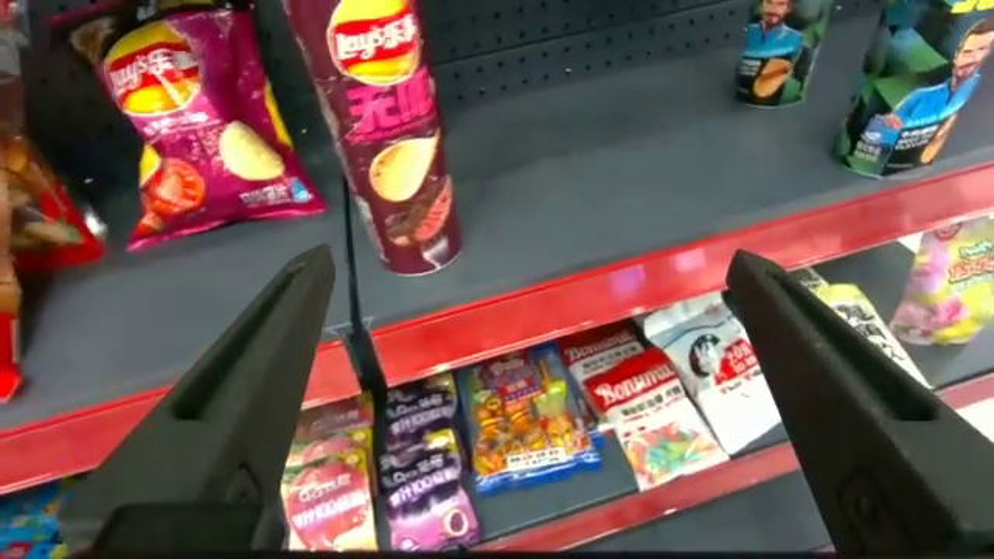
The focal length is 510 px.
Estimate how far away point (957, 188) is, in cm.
36.6
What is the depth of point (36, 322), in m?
0.380
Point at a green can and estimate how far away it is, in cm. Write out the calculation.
Pixel: (788, 22)
Edge pixels: (746, 41), (814, 58)
Size in pixels = √((814 - 746)² + (58 - 41)²) = 70 px
Real size ≈ 5.9 cm
Depth = focal length · real size / size in pixels = 510 · 5.9 / 70 = 43.0 cm
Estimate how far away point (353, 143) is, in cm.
29.3
